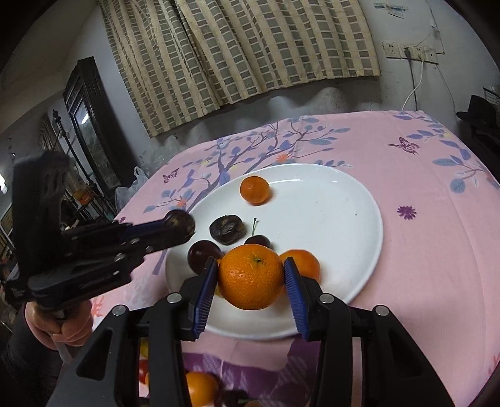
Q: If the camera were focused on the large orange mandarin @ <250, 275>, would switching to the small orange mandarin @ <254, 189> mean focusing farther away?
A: Yes
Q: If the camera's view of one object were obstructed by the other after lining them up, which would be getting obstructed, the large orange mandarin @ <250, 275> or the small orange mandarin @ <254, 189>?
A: The small orange mandarin
